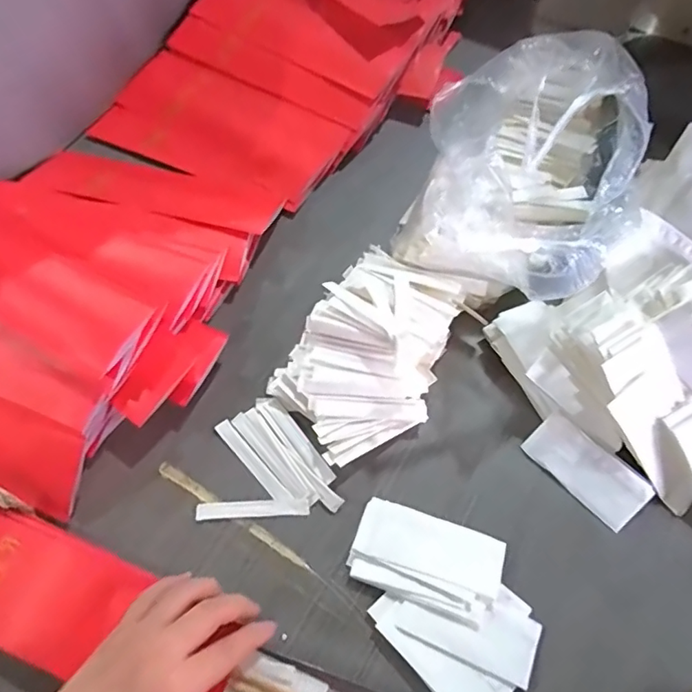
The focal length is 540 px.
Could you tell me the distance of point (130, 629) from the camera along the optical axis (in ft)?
1.13

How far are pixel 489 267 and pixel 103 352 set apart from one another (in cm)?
32.3

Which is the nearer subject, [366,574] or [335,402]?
[366,574]

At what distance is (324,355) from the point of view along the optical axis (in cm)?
46.1

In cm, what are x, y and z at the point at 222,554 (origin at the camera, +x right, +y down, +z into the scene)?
(-9.7, 16.4, 42.2)

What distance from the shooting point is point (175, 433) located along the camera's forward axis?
1.531ft

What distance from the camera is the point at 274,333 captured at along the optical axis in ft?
1.66

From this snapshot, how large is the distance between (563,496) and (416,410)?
13.7 centimetres

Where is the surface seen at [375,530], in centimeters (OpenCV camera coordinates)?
(2.3, 14.4, 42.0)

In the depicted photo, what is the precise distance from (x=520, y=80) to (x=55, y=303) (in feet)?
1.55

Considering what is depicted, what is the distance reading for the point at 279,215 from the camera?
562mm

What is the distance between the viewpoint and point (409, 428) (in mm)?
458

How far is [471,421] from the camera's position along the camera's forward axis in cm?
46.5

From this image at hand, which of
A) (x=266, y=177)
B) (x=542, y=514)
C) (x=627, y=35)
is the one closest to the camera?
(x=542, y=514)

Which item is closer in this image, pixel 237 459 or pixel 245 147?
pixel 237 459

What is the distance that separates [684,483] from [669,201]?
0.805ft

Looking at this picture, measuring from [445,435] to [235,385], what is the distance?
0.19 meters

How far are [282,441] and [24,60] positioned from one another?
439 millimetres

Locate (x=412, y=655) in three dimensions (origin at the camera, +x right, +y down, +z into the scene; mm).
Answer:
(47, 220, 380)

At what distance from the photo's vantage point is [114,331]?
0.43m

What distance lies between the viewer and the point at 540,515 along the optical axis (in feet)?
1.42

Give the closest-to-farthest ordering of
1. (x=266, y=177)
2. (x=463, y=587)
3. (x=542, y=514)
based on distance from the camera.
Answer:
(x=463, y=587) → (x=542, y=514) → (x=266, y=177)

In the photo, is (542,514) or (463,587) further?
(542,514)
